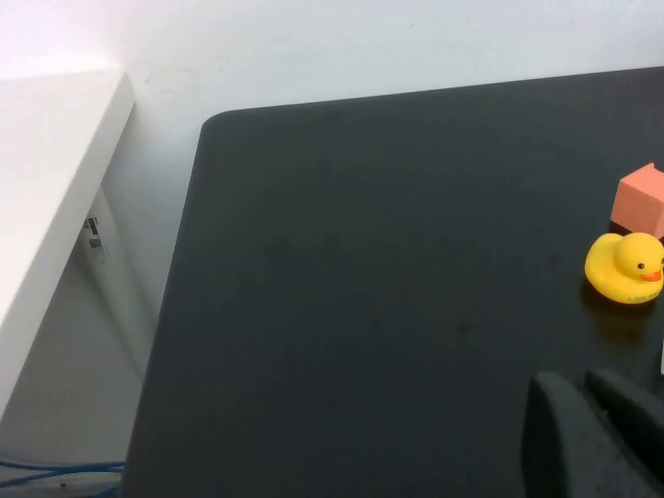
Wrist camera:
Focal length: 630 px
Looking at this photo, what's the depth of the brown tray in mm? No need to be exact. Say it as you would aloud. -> not in this picture
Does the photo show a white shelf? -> yes
